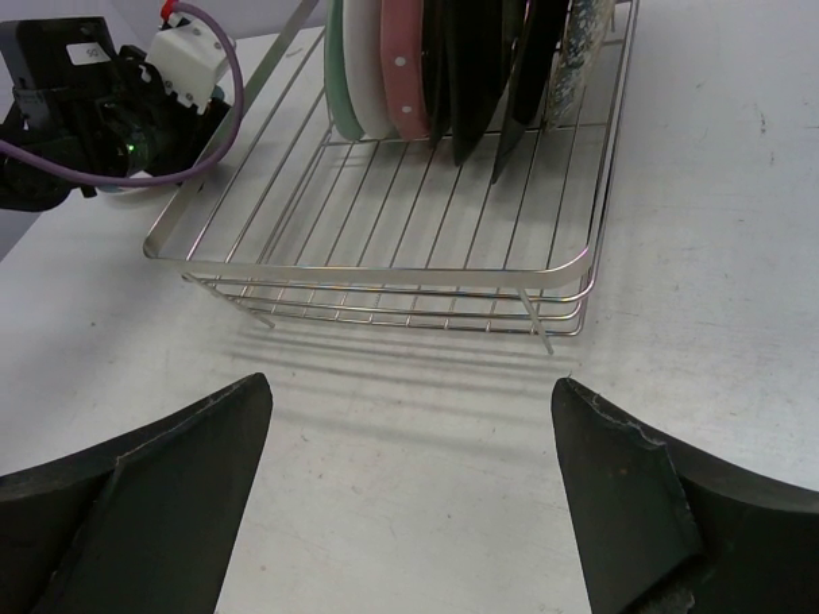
How far away from the viewer does the pink plate at 394,20 sit? I need it in inches.
13.8 in
Left or right: which way must the jaws travel to line up with the pink plate at 394,20?
left
quick check: the dish rack at 313,226 left or right of the tool tip
left
